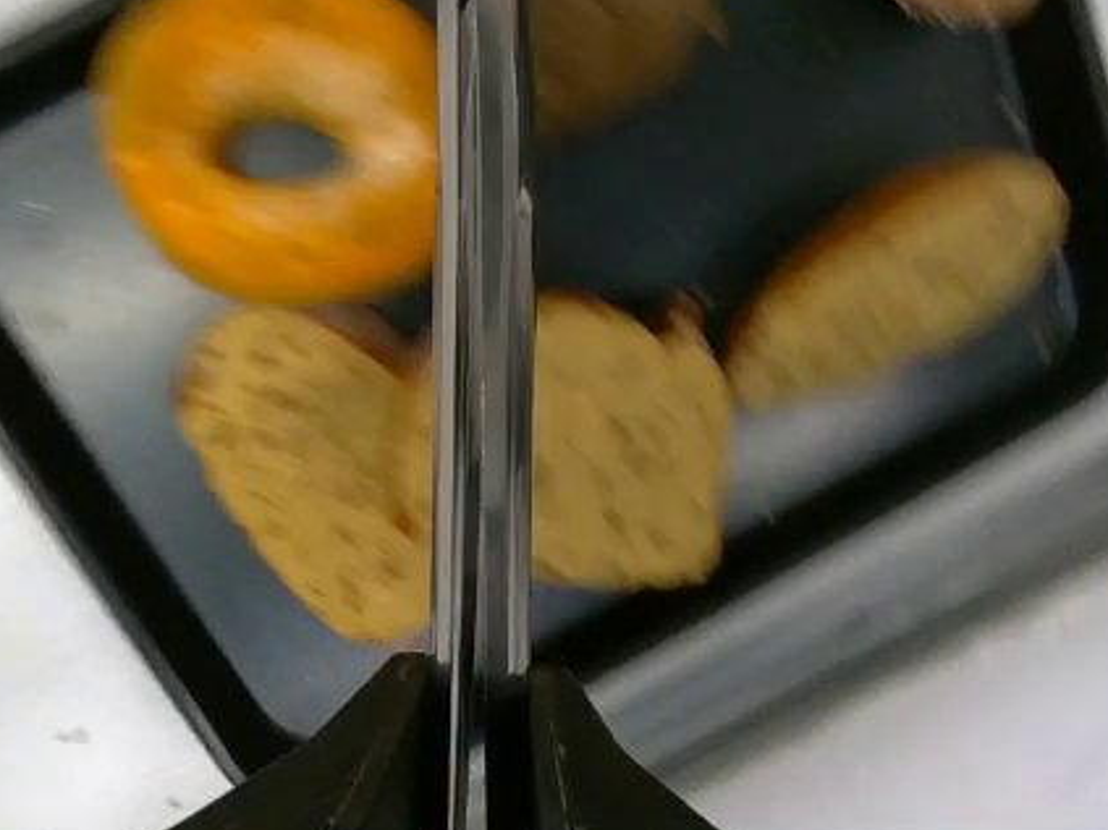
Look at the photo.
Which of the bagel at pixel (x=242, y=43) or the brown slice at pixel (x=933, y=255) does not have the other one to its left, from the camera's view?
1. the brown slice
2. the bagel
2. the bagel
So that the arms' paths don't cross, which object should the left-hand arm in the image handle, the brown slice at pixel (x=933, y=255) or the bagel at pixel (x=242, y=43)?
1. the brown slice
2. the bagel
2. the bagel
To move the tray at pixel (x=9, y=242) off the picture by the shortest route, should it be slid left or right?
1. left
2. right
1. left
